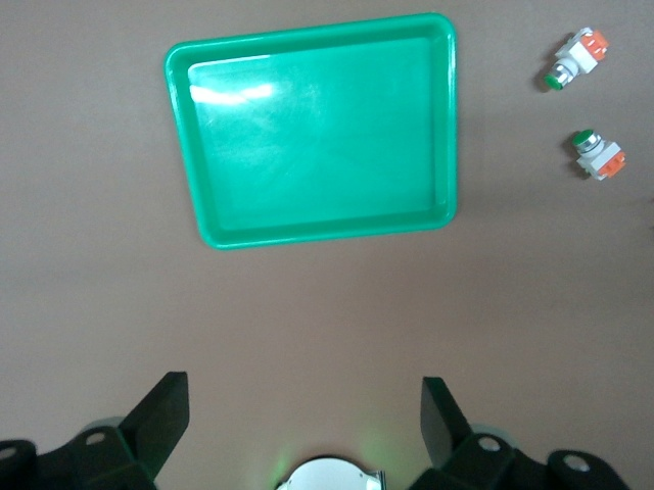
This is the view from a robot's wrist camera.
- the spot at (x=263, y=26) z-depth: 460 millimeters.
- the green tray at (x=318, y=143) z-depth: 504 millimeters.
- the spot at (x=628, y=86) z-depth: 486 millimeters.
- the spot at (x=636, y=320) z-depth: 598 millimeters.
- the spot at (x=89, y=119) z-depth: 493 millimeters.
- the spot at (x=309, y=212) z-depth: 535 millimeters.
